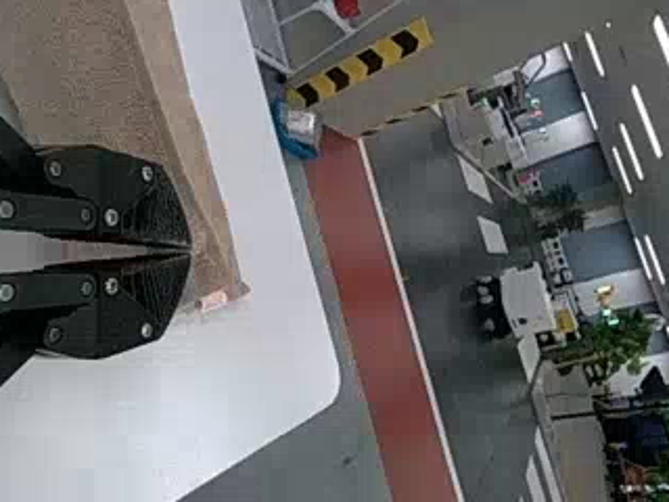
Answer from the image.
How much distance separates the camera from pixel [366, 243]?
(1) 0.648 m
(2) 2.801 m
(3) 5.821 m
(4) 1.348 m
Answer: (2) 2.801 m
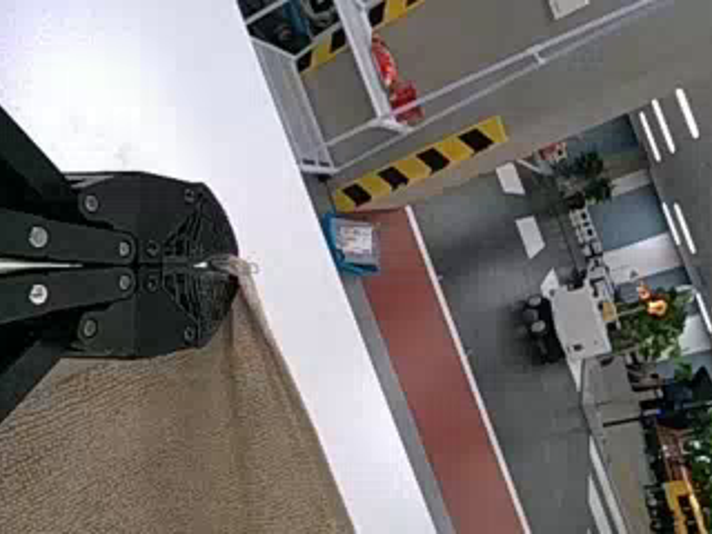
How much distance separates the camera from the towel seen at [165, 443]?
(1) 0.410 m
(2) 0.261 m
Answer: (2) 0.261 m
